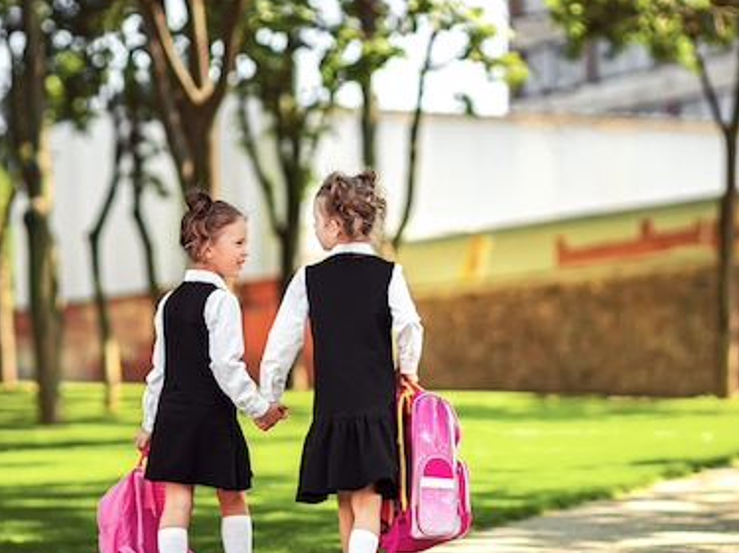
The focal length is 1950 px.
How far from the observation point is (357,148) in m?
51.6

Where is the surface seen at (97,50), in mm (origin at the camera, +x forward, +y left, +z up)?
(28935, 4042, 3368)

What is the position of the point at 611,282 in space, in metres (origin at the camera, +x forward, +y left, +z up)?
(38.63, -4.81, -0.12)

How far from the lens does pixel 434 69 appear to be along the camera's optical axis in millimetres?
25022

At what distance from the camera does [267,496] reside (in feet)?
50.0

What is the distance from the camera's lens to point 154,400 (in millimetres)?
7958

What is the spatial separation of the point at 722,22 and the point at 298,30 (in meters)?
5.35

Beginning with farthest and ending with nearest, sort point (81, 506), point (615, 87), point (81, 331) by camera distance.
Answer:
point (615, 87) → point (81, 331) → point (81, 506)

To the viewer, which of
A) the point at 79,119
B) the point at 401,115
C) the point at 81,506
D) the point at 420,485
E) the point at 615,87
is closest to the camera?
the point at 420,485

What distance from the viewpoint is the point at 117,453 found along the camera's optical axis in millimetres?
20744

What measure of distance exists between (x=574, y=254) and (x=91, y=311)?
2441 cm

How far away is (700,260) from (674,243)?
0.81 meters

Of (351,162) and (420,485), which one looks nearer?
(420,485)

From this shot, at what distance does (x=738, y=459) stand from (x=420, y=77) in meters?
9.82

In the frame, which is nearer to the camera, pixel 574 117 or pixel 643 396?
pixel 643 396

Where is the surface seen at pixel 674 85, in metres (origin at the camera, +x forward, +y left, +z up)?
(74.98, -11.74, 7.35)

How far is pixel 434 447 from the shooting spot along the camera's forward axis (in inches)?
296

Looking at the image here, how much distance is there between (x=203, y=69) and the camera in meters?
20.0

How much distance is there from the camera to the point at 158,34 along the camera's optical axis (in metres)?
19.7

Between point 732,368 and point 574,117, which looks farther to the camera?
point 574,117

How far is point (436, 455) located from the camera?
7518mm

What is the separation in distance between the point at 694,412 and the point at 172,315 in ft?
70.9

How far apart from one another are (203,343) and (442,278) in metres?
36.8
